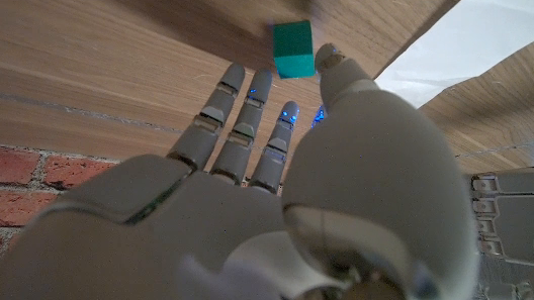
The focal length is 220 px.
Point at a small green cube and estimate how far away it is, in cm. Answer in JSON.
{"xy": [293, 48], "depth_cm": 15.0}
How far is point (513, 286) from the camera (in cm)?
21.1
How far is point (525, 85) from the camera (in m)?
0.224
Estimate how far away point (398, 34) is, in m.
0.163
